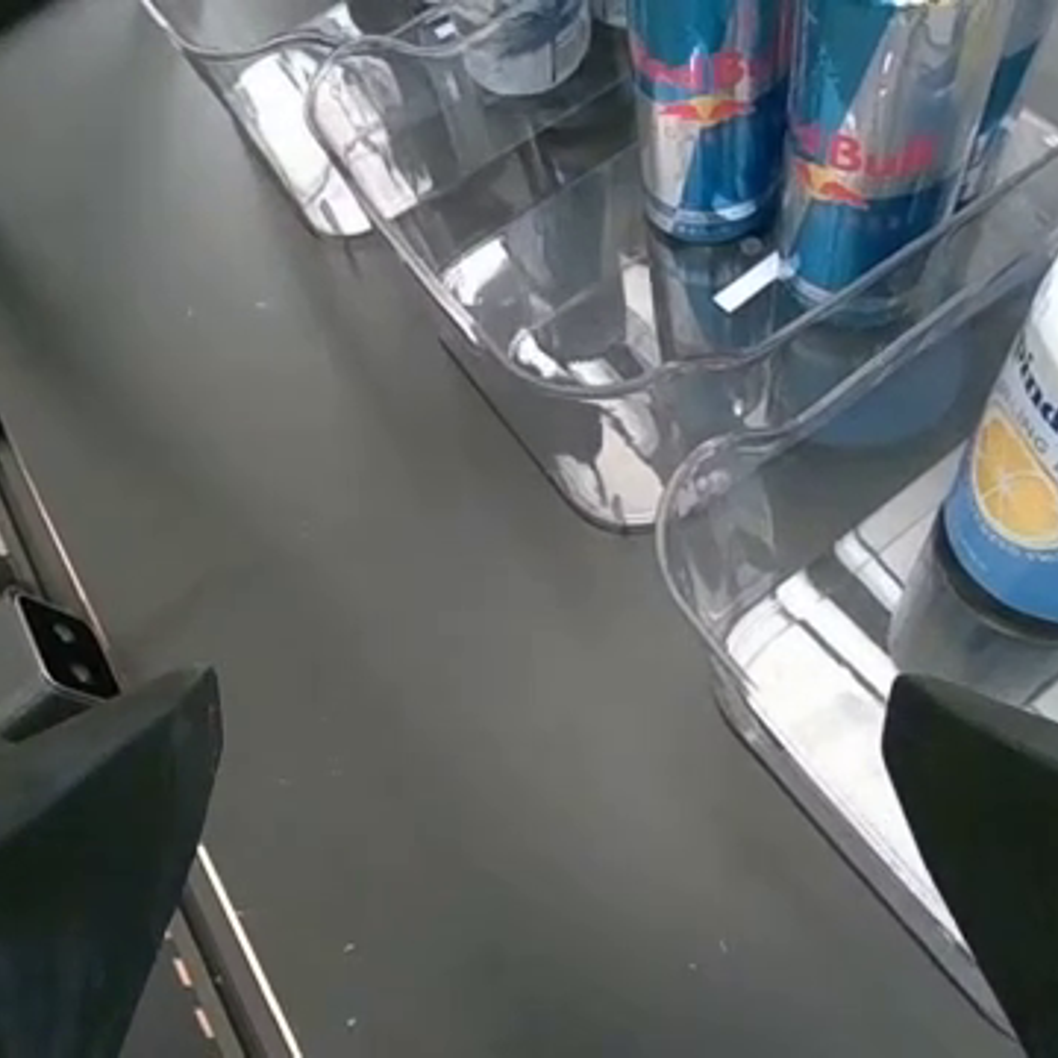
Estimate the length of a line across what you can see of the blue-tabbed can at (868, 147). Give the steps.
True size ≈ 5.1 cm
Opposite edges: (789, 141), (968, 156)
Apparent size = sqrt((968 - 789)^2 + (156 - 141)^2) = 180 px
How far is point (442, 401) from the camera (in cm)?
37.3
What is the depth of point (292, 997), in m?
0.294
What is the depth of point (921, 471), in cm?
31.9
